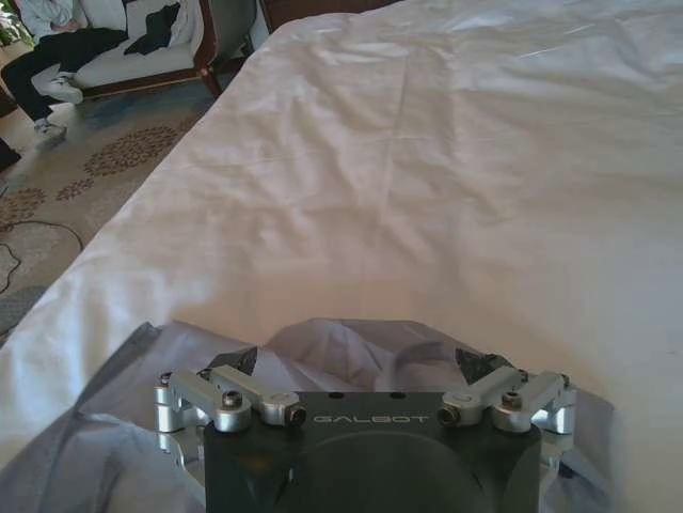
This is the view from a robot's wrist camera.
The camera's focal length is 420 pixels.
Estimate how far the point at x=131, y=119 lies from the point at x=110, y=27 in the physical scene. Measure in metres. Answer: 0.884 m
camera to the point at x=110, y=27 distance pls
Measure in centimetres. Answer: 322.2 cm.
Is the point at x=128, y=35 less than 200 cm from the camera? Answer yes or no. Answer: No.
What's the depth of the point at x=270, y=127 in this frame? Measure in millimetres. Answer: I'd say 716 mm.
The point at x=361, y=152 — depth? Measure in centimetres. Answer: It's roughly 57.6 cm from the lens.
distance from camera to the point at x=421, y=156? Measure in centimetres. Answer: Roughly 53.8 cm.
